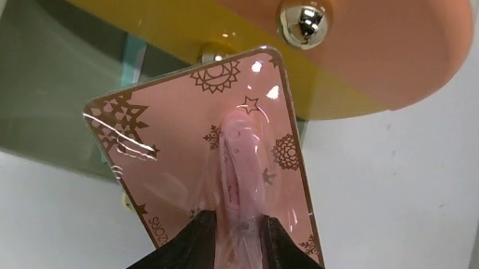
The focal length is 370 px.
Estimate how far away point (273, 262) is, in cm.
9.4
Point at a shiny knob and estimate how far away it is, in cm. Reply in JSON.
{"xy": [305, 17], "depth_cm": 14.0}
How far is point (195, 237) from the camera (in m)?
0.114
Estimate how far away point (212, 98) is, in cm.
12.6
